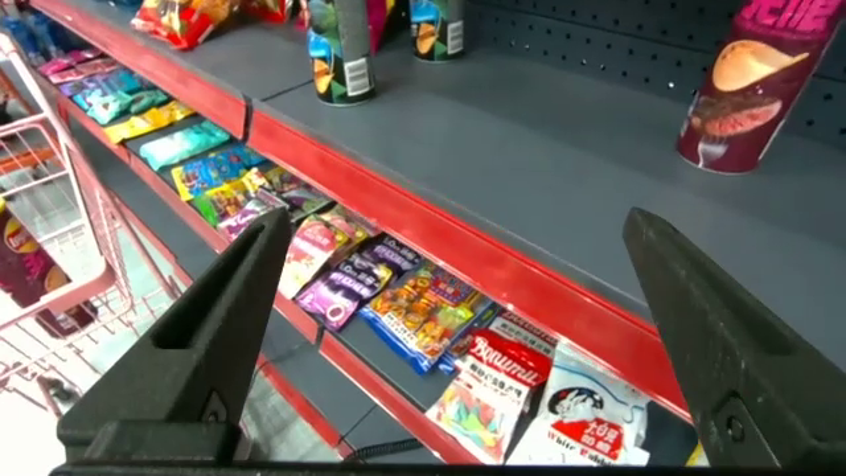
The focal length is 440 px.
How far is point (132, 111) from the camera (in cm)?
126.3
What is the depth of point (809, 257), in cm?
28.3
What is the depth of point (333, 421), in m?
1.018
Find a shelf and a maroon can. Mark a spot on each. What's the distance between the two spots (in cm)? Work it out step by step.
Shelf: at (529, 159), depth: about 36.6 cm
Maroon can: at (734, 93), depth: about 31.1 cm
Difference in the image plane: about 13.9 cm
Depth difference = 36.6 - 31.1 = 5.5 cm
Distance = sqrt(difference in the image plane^2 + depth difference^2) = sqrt(13.9^2 + 5.5^2) = 14.9 cm
